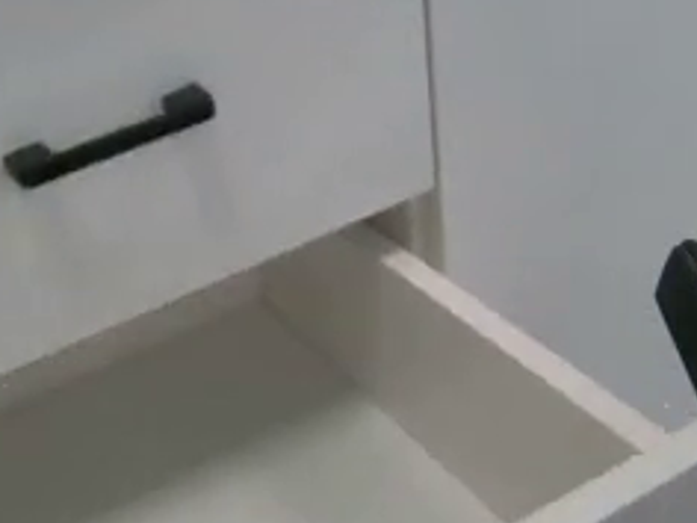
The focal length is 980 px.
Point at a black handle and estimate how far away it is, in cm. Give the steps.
Position in the image: (113, 140)
Endpoints: (6, 175), (211, 98)
Size in pixels = √((211 - 6)² + (175 - 98)²) = 219 px
Actual size ≈ 10.5 cm
Distance from the camera = focal length · actual size / size in pixels = 980 · 10.5 / 219 = 47.0 cm
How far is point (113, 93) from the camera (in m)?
0.47
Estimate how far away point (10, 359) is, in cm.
51.3
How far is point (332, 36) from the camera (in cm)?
51.2
